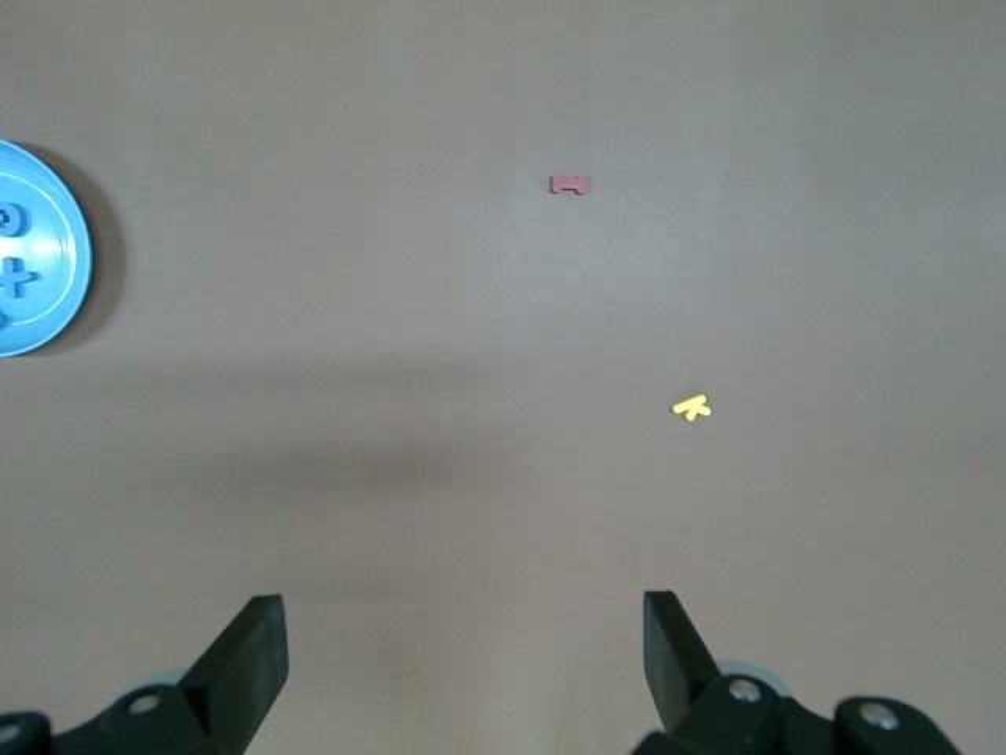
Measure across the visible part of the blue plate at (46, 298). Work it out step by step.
Actual size ≈ 15.9 cm
Edges: (47, 165), (47, 343)
Size in pixels = 343 - 165 = 178 px
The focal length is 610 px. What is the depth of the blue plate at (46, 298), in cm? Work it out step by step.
Distance from the camera = focal length · actual size / size in pixels = 610 · 15.9 / 178 = 54.5 cm
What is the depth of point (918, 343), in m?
0.594
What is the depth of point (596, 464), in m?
0.614
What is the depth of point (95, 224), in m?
0.563
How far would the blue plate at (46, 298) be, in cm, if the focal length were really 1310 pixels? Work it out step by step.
Distance from the camera = focal length · actual size / size in pixels = 1310 · 15.9 / 178 = 117.0 cm
